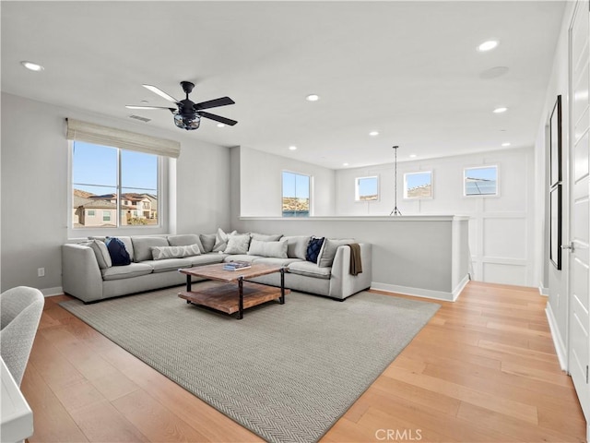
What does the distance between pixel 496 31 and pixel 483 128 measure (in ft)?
10.4

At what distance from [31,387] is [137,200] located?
387 centimetres

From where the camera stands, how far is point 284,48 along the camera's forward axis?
2.86m

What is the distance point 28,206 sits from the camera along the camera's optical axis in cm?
409

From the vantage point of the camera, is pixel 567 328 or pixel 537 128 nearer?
pixel 567 328

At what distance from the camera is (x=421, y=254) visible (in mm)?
4383

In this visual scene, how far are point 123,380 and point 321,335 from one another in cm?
162

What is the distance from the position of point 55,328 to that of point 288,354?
236 cm

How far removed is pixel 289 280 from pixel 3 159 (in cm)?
397

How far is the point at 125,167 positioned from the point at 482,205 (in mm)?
7437

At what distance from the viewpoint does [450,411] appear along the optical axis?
1.79m

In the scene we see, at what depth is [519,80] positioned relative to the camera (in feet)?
11.4

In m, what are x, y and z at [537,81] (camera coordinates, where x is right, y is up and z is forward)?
(2.72, 1.56, 3.50)

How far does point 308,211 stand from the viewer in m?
8.73

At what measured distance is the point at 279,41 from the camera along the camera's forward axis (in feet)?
9.05

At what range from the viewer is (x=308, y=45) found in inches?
111

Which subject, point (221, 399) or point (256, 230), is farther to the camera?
point (256, 230)

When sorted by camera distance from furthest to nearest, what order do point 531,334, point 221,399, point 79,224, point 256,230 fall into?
point 256,230 → point 79,224 → point 531,334 → point 221,399

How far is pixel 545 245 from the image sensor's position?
4125mm

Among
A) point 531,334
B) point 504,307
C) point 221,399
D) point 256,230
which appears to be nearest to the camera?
point 221,399

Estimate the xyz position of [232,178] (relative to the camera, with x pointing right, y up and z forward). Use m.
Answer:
(-1.33, 0.92, 6.68)

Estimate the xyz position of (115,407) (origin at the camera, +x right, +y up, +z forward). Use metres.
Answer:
(-1.04, -1.08, 1.82)

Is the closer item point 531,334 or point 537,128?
point 531,334
